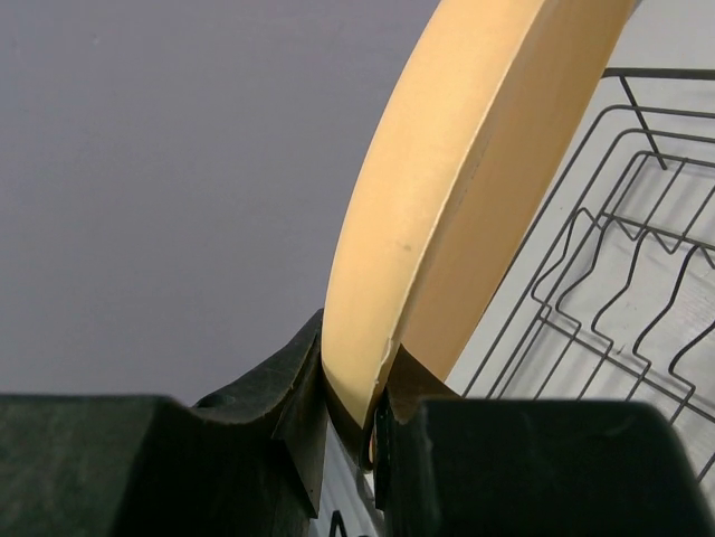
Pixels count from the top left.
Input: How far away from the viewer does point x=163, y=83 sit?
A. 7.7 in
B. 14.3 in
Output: B
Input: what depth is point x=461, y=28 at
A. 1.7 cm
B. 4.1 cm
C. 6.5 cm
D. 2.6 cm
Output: C
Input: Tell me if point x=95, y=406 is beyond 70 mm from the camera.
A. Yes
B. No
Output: B
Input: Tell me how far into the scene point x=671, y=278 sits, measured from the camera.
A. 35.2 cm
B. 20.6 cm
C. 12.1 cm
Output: A
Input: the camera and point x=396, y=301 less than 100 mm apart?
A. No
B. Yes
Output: B
